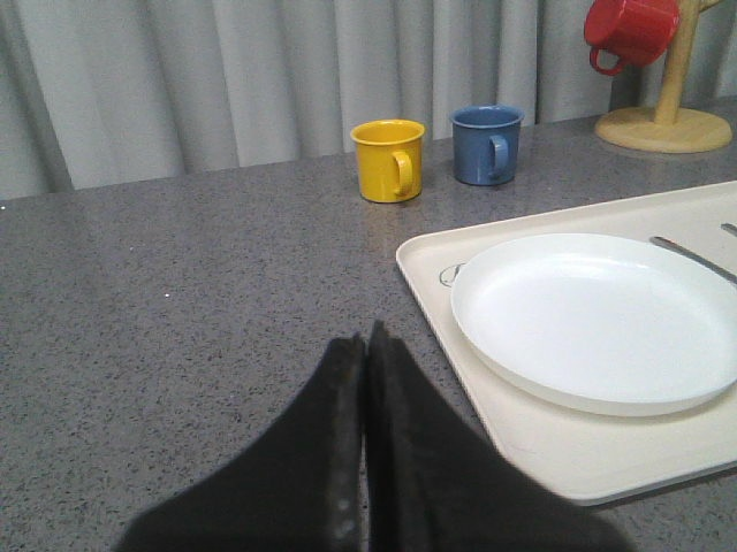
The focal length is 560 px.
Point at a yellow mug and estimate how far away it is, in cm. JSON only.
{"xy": [387, 144], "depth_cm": 55.9}
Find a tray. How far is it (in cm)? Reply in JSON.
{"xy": [592, 459], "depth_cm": 29.5}
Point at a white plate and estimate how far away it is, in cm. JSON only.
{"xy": [605, 324], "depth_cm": 38.7}
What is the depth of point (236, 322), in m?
0.424
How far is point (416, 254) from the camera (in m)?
0.488
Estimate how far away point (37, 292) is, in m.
0.485
